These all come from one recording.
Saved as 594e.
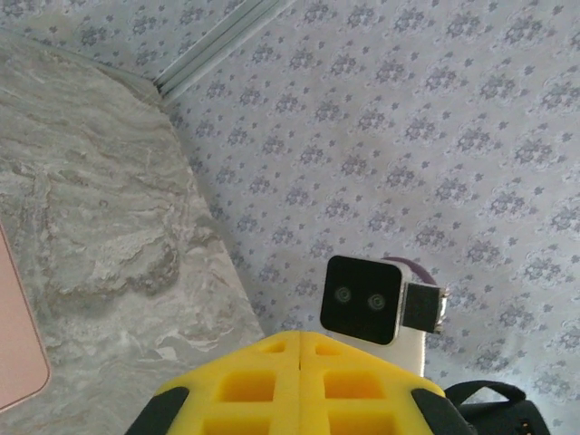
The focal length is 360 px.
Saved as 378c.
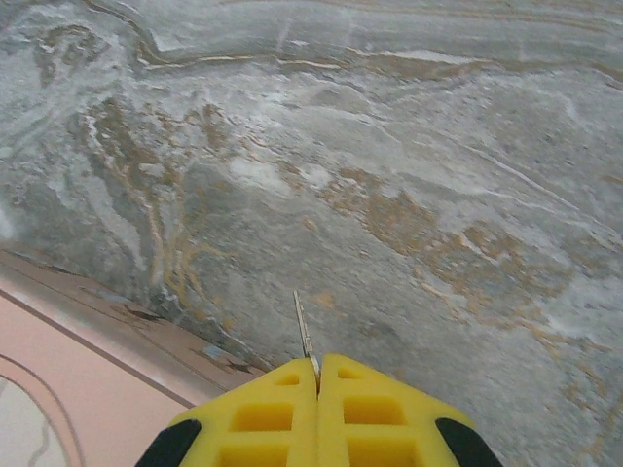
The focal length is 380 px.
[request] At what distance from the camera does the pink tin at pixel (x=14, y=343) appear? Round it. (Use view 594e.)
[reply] 29 centimeters
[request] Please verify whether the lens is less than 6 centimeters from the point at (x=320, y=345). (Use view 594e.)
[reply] no
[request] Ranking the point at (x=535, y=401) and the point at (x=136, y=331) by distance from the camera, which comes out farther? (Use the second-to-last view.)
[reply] the point at (x=535, y=401)
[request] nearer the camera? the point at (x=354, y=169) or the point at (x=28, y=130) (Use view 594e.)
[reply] the point at (x=28, y=130)
